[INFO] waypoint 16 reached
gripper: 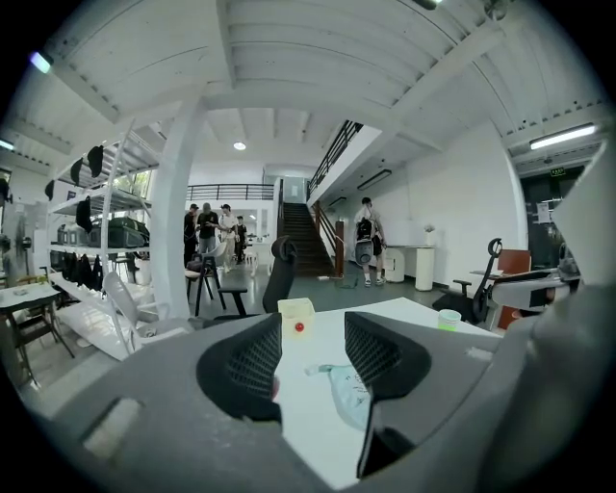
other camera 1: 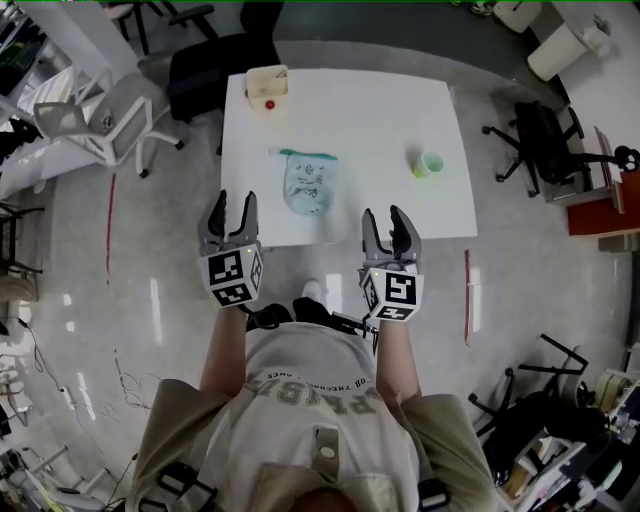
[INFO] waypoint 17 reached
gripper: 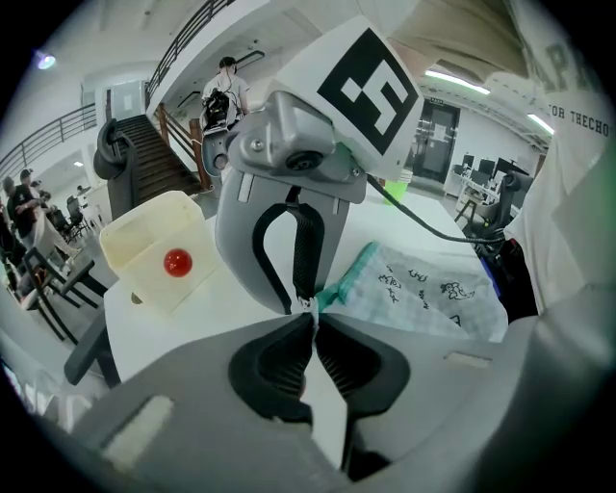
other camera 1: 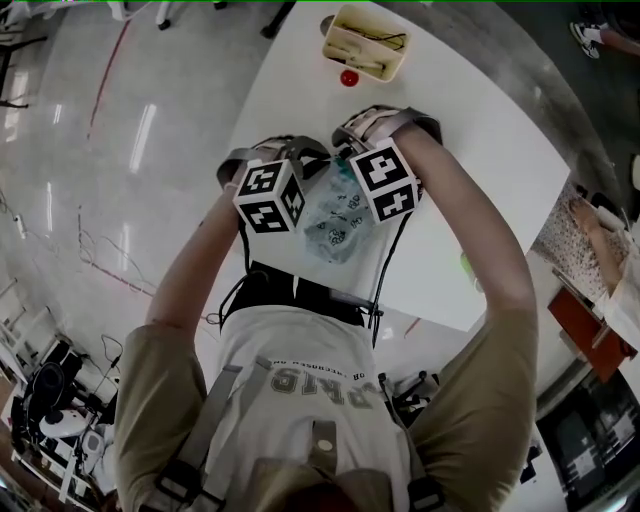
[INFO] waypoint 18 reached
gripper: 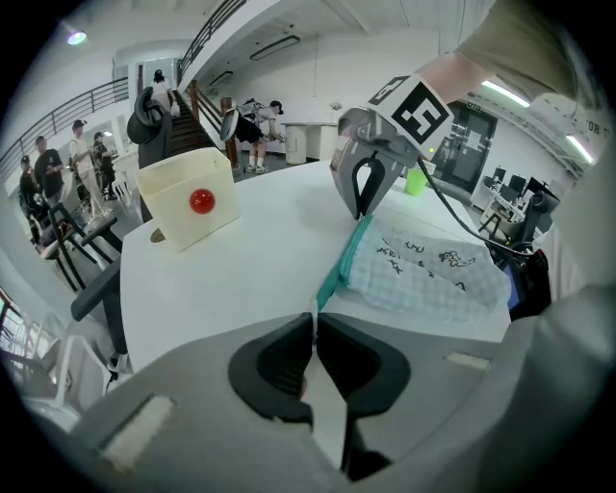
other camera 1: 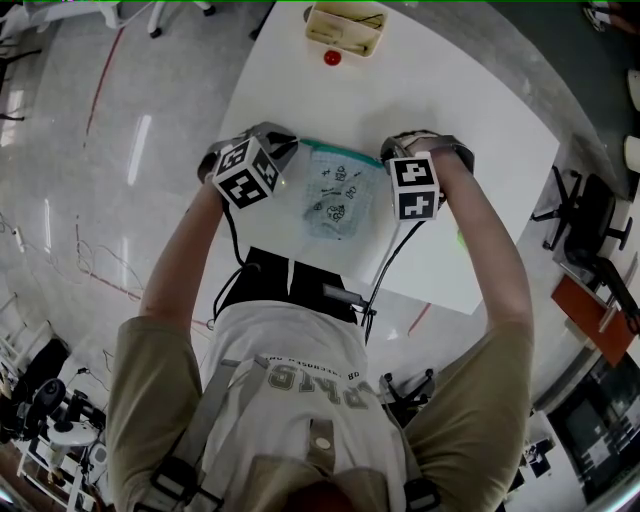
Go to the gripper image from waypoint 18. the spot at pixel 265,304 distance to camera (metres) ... 0.1
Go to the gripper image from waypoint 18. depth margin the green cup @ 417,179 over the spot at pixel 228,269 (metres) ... 0.2
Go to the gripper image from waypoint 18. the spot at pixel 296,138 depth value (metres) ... 2.2
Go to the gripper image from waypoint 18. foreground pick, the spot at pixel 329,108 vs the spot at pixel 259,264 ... spot at pixel 259,264
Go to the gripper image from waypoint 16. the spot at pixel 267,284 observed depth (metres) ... 2.5
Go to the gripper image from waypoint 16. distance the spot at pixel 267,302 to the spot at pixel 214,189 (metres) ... 5.6
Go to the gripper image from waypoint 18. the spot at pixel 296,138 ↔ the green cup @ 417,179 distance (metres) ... 2.5
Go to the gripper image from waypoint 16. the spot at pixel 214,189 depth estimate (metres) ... 4.8
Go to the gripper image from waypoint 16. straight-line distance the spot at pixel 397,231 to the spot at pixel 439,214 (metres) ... 1.1
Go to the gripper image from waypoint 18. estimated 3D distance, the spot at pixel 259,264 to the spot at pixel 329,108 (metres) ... 3.0
